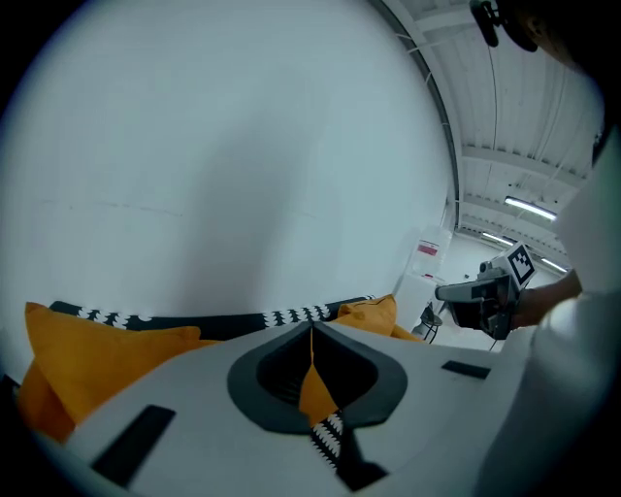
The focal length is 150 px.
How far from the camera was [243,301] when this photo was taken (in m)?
0.43

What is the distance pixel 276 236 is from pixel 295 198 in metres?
0.13

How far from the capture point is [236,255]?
384mm

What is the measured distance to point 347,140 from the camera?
18.29 inches

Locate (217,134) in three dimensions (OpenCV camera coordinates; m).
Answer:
(-0.212, -0.268, 0.255)

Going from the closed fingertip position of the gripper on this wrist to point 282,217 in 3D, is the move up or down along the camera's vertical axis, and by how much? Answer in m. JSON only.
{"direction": "up", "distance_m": 0.148}

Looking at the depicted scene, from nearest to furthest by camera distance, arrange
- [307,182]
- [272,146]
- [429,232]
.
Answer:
[272,146] → [307,182] → [429,232]

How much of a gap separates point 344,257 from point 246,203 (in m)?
0.47

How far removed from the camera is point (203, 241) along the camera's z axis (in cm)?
32.1

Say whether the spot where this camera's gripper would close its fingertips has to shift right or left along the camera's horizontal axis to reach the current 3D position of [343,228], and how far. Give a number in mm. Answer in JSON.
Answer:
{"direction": "right", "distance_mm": 131}

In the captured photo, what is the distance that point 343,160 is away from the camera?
48.5 cm

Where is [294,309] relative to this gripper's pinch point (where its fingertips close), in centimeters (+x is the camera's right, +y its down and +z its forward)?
(-6.7, 19.0, 45.8)

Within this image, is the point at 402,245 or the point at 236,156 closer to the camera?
the point at 236,156

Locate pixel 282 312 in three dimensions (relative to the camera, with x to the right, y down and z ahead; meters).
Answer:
(-0.100, 0.239, 0.525)

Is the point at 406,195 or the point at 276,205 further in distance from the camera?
the point at 406,195

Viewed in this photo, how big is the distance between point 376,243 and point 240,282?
0.71 metres

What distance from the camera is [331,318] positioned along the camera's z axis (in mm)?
627

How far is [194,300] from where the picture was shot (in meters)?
0.34

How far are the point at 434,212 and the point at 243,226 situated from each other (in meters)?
1.99

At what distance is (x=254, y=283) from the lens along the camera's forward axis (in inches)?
17.43

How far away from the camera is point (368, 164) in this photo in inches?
22.13

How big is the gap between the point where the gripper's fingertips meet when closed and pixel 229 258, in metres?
0.35

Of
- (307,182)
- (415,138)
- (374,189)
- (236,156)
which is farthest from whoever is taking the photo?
(415,138)

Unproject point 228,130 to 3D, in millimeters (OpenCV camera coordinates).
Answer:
(-192, -283, 264)

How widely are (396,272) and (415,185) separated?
2.324 feet

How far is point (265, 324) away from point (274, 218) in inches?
13.78

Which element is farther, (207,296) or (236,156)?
(207,296)
